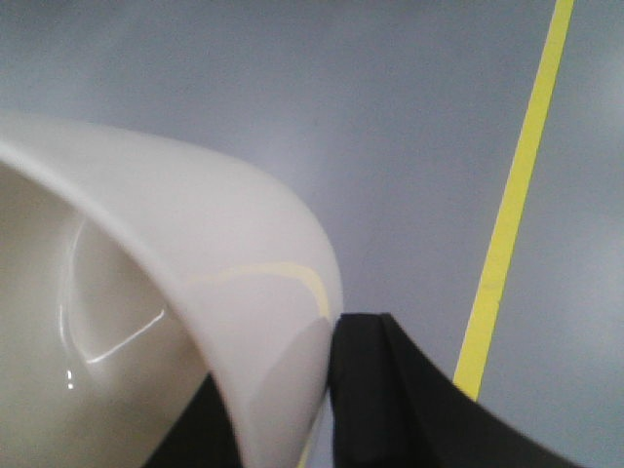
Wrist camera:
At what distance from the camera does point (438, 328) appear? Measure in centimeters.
Roughly 112.7 centimeters from the viewpoint.
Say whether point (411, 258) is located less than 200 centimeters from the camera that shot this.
Yes.
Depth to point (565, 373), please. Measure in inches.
43.4 inches or so.
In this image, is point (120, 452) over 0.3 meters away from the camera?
No.
